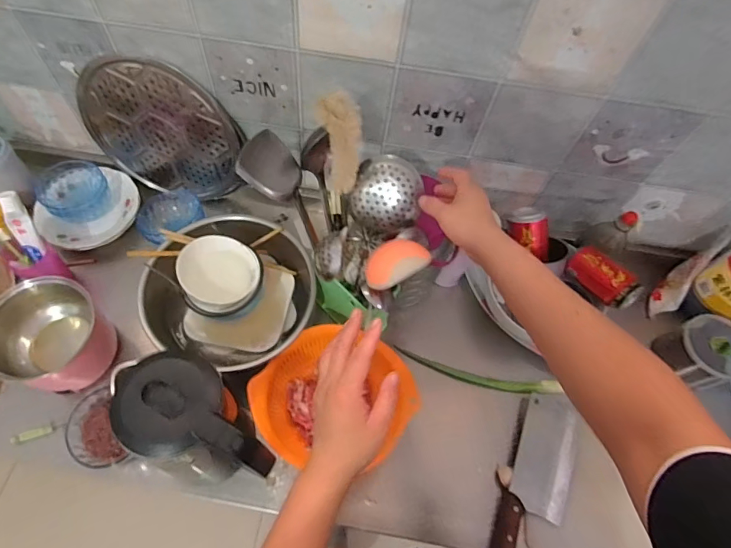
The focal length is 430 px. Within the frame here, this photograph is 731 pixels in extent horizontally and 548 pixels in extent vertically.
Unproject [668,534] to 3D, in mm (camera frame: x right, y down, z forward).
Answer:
(211, 183, 309)

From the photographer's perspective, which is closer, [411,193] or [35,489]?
[411,193]

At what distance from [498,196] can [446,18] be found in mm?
371

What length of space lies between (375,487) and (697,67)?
2.695 ft

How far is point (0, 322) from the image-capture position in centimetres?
64.7

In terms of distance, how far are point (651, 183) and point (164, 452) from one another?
899mm

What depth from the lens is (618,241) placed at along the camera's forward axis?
0.858 meters

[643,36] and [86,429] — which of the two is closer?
[643,36]

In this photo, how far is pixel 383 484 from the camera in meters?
0.801

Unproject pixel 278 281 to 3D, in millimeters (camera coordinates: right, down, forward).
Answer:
(-171, 14, 816)

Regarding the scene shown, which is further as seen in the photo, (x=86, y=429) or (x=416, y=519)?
(x=416, y=519)

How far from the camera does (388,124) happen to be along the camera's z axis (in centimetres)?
74.9

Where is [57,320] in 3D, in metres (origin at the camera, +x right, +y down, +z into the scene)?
(-0.532, 0.080, 0.705)

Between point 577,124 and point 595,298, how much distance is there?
0.300 metres

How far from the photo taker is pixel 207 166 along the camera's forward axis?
0.868m

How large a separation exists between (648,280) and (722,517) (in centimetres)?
79.9

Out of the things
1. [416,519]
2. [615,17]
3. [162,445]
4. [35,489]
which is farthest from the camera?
[35,489]

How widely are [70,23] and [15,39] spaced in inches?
5.76

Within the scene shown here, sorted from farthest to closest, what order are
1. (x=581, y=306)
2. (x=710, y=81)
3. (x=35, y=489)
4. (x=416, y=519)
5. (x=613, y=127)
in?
(x=35, y=489), (x=416, y=519), (x=613, y=127), (x=710, y=81), (x=581, y=306)

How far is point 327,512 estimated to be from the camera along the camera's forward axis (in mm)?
389

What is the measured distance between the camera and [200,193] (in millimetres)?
921

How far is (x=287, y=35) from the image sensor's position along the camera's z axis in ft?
2.084

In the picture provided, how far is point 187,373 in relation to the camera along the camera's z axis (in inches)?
19.64
